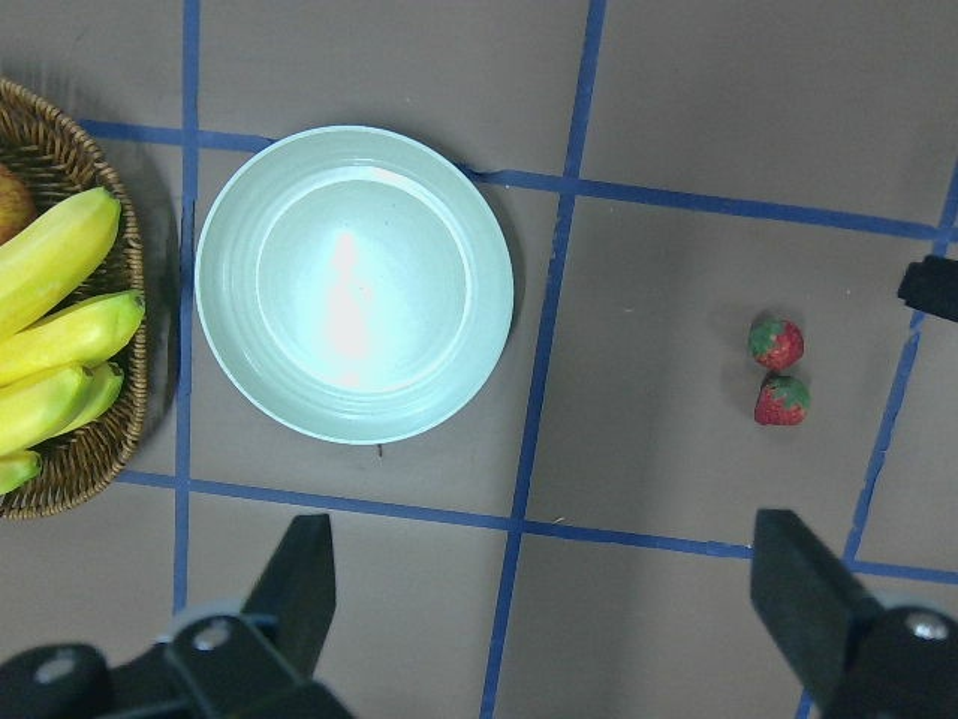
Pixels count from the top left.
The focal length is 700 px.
1. Quick one: lateral offset from the jaws to the plate at x=355, y=285? No need to be exact. Use a full sentence.
The side-to-side move that centers the gripper on the plate at x=355, y=285 is 0.10 m left.
2. Project the fingertip-to-plate at x=355, y=285 vector onto the approach axis: how long is it? No need to be exact. Use a full sentence.
Along the tool axis, the plate at x=355, y=285 sits beyond the tool tip by 0.30 m.
